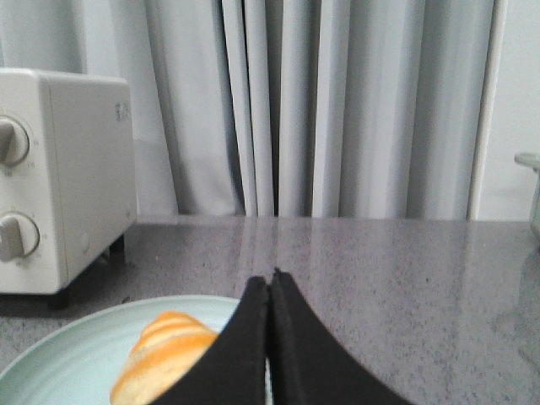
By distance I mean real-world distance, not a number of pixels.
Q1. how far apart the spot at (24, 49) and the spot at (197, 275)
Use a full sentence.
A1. The straight-line distance between the spot at (24, 49) and the spot at (197, 275) is 44.9 centimetres.

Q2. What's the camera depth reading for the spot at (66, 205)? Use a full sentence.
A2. The range from the camera to the spot at (66, 205) is 35.1 centimetres.

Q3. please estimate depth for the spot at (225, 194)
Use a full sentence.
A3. Relative to the camera, the spot at (225, 194) sits at a depth of 71.2 centimetres.

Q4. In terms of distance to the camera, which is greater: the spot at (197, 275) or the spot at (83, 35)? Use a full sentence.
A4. As for the spot at (197, 275) and the spot at (83, 35), the farther away is the spot at (83, 35).

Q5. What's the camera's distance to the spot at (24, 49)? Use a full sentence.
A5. The estimated depth of the spot at (24, 49) from the camera is 61.8 centimetres.

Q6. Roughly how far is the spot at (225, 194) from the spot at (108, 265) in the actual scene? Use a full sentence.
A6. The spot at (108, 265) lies at a distance from the spot at (225, 194) of about 27.2 centimetres.

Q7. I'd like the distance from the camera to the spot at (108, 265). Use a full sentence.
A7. The camera's distance to the spot at (108, 265) comes out to 47.5 centimetres.

